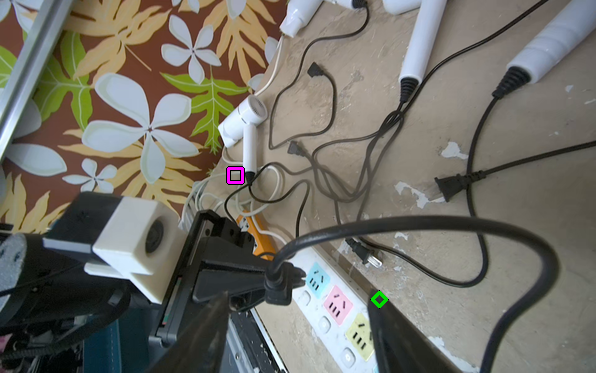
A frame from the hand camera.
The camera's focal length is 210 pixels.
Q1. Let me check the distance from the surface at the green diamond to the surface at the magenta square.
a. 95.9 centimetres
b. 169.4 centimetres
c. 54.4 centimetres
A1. c.

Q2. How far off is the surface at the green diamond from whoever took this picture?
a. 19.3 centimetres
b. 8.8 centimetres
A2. b.

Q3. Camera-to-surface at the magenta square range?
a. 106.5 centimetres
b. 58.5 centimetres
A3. b.

